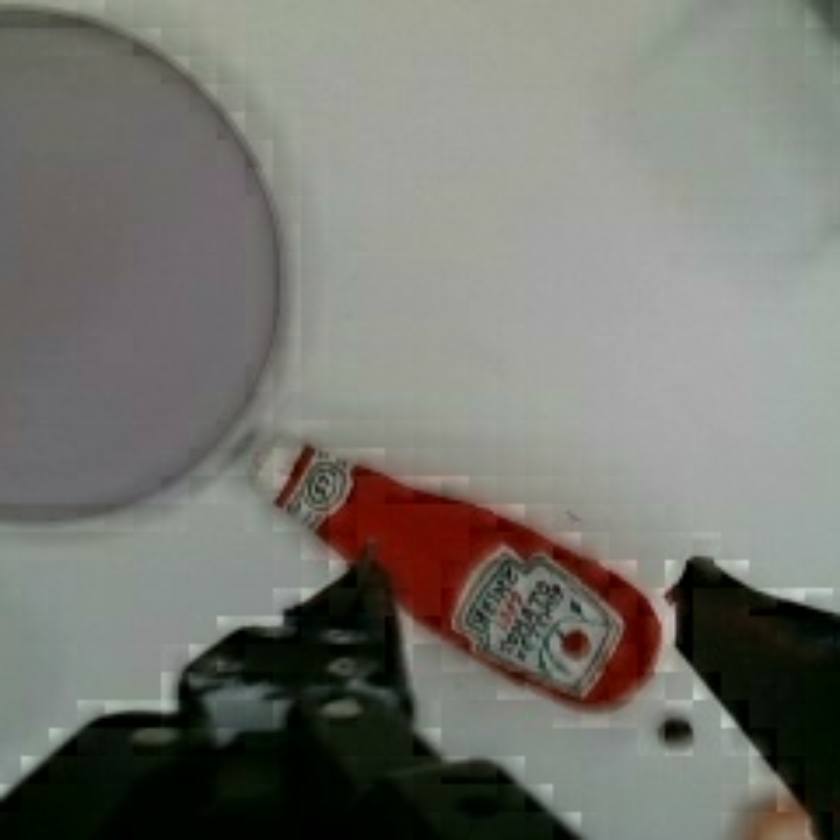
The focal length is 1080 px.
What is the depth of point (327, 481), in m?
0.53
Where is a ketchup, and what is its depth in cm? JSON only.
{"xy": [509, 593], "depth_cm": 50.9}
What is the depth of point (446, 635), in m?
0.51
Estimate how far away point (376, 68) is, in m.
0.56
